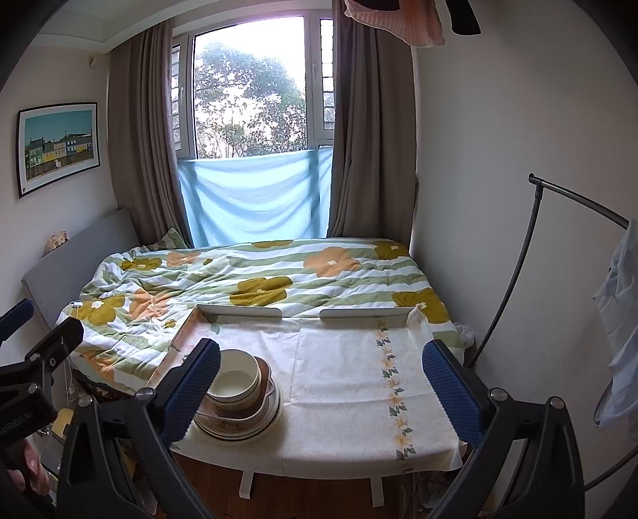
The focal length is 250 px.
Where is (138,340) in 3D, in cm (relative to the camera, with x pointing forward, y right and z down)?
(79.2, -76.1, 28.2)

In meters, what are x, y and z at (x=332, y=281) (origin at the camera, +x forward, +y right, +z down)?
(1.144, 0.058, 0.039)

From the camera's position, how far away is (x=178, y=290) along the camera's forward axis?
43.45 inches

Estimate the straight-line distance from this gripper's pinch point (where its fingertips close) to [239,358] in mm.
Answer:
346

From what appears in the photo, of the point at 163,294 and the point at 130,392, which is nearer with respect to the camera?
the point at 130,392

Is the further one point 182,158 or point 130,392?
point 182,158

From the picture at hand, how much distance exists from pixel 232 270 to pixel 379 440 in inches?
44.00

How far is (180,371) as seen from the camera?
0.09 m

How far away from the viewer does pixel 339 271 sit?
3.988ft

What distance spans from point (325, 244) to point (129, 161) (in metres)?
1.56

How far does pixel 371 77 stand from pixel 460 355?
152.5 cm

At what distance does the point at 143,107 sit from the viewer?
3.452 feet

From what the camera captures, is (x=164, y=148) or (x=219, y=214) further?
(x=219, y=214)

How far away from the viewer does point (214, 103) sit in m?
1.32

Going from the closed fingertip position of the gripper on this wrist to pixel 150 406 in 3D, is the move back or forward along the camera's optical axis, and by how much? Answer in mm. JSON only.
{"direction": "back", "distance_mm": 67}

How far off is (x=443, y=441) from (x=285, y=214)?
1.64 m

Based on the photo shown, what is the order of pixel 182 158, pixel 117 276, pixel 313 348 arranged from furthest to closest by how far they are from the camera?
pixel 182 158
pixel 117 276
pixel 313 348

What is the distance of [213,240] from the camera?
1774 millimetres

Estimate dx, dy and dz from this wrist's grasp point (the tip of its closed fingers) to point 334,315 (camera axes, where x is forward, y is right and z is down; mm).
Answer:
(510, 37, 76)

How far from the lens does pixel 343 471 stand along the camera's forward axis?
31.3cm

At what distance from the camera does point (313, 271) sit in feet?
4.01

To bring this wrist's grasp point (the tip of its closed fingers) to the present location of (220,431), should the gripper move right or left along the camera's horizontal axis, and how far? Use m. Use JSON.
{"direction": "left", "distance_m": 0.168}

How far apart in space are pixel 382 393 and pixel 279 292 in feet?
2.34

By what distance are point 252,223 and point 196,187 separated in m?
0.52

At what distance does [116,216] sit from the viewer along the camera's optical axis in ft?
4.12

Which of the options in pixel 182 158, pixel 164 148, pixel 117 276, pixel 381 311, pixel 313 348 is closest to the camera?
pixel 313 348

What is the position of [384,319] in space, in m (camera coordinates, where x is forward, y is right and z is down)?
(0.624, 0.172, 0.122)
